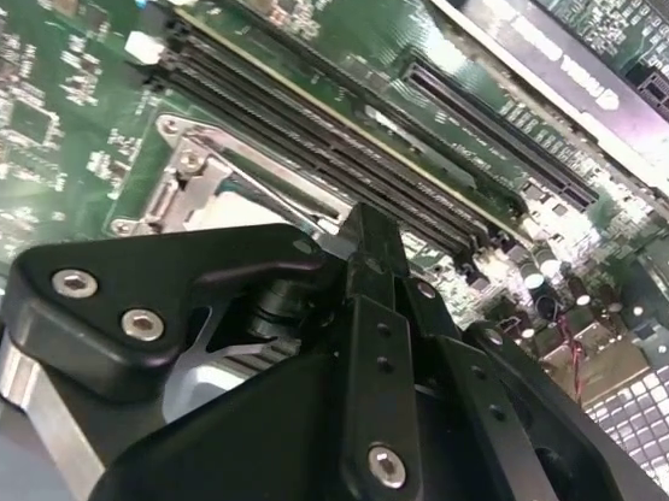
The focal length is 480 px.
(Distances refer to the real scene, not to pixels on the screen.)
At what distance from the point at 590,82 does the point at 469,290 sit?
0.139 m

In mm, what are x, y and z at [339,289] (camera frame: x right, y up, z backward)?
(1, -9, -112)

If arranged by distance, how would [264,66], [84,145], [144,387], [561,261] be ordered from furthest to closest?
[561,261] → [84,145] → [264,66] → [144,387]

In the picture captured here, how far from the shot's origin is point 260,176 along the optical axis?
0.189m

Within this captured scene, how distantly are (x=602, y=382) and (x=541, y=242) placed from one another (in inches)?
2.77

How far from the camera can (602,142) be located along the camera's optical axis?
0.338ft

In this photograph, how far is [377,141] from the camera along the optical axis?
6.99 inches

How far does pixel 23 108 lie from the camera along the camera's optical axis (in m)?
0.179

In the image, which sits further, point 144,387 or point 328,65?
point 328,65

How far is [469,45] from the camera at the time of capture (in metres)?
0.092

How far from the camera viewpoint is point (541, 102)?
99 mm

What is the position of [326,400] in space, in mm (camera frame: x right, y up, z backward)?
(-1, -24, -77)

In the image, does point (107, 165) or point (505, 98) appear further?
point (107, 165)

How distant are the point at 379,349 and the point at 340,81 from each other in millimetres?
112

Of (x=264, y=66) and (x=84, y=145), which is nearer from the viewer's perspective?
(x=264, y=66)

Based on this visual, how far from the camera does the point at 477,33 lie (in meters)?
0.091

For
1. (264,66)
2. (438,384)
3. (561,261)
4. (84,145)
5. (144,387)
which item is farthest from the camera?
(561,261)

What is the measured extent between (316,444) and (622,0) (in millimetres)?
162

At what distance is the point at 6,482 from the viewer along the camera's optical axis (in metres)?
0.180

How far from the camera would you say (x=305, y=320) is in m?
0.112

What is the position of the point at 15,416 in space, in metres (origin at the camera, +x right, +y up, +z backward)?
(-0.051, -0.026, -0.075)

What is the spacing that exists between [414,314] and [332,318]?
20mm

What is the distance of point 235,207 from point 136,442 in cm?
13.9
